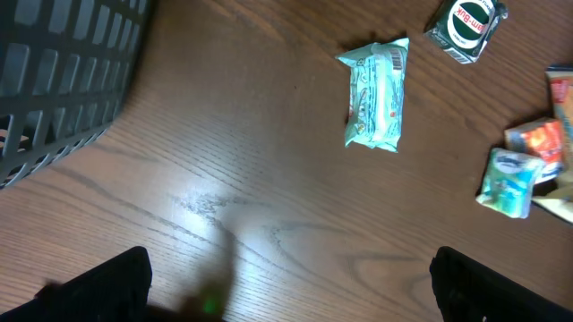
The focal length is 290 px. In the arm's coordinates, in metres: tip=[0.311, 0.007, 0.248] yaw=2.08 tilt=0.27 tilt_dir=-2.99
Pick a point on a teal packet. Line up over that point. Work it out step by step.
Teal packet: pixel (377, 61)
Going straight down, the gripper lands at: (266, 146)
Offset right in the picture ≈ 0.113 m
Offset up in the picture ≈ 0.095 m
Picture right, in the arm's axes = (cos(yaw), sin(yaw)) = (cos(2.08), sin(2.08)) = (-0.487, 0.873)
Picture up, in the arm's axes = (-sin(yaw), cos(yaw)) = (-0.873, -0.487)
Move = offset right · picture right + offset up · picture up = 0.113 · (-0.487, 0.873) + 0.095 · (-0.873, -0.487) = (-0.138, 0.052) m
Goal = tip + move = (0.311, 0.007) + (-0.138, 0.052) = (0.173, 0.059) m
Distance to move = √((-0.138)² + 0.052²) = 0.147 m
Lined up before moving (within 0.02 m)? 0.147 ≥ 0.02, so no
